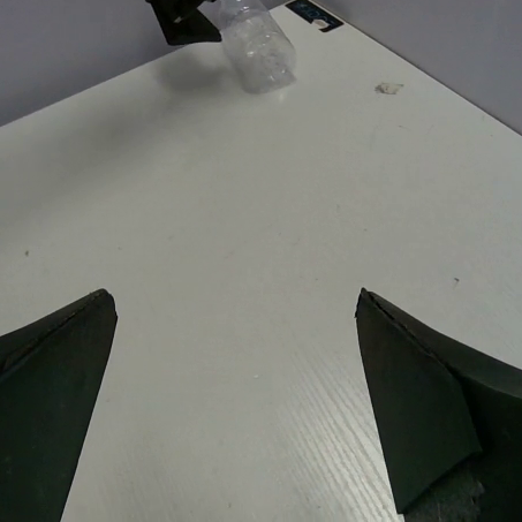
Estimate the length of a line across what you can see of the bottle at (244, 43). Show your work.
True span: about 8.0 cm
Opposite edges: (225, 53), (278, 26)
Span in the image = sqrt((278 - 225)^2 + (53 - 26)^2) = 59 px
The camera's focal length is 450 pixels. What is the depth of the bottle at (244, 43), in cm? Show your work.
Depth = focal length * true span / span in the image = 450 * 8.0 / 59 = 61.0 cm
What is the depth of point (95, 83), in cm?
66.9
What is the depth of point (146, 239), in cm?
44.7
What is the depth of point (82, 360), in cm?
12.1
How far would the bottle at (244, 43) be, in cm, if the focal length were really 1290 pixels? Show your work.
Depth = focal length * true span / span in the image = 1290 * 8.0 / 59 = 174.9 cm
